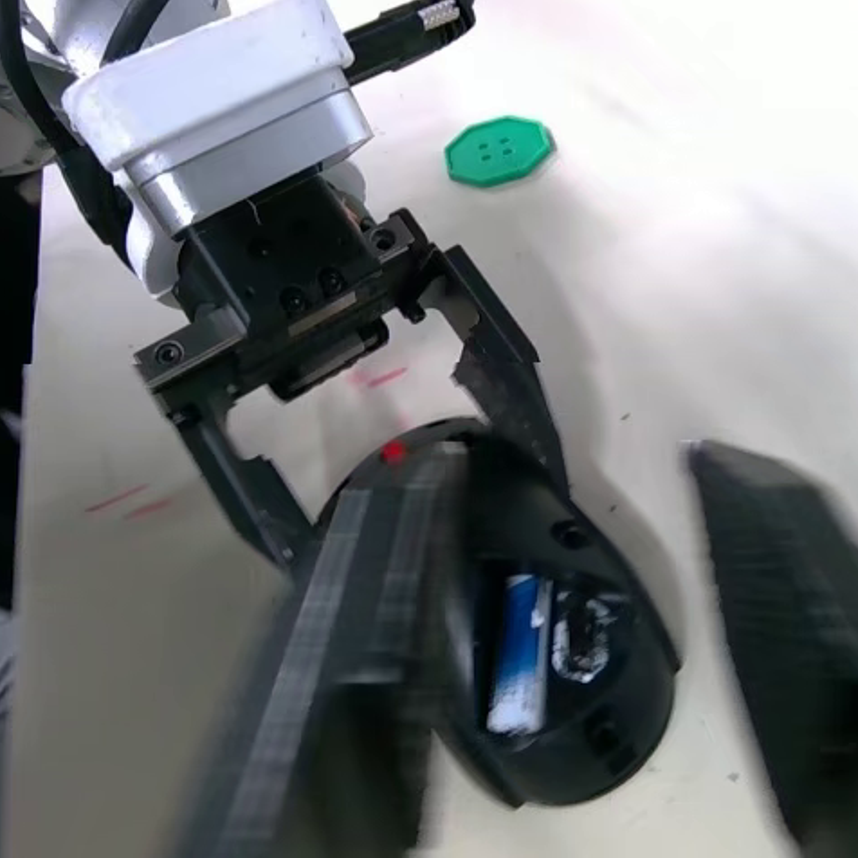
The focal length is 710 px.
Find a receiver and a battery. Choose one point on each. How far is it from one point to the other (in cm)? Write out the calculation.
Receiver: pixel (581, 667), depth ≈ 15.3 cm
Battery: pixel (512, 651), depth ≈ 15.7 cm
Difference across the image ≈ 1.5 cm
Depth difference = 15.7 - 15.3 = 0.4 cm
Distance = √(difference across the image² + depth difference²) = √(1.5² + 0.4²) = 1.6 cm
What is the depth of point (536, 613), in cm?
15.9
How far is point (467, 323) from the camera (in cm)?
19.8
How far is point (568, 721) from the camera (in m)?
0.15
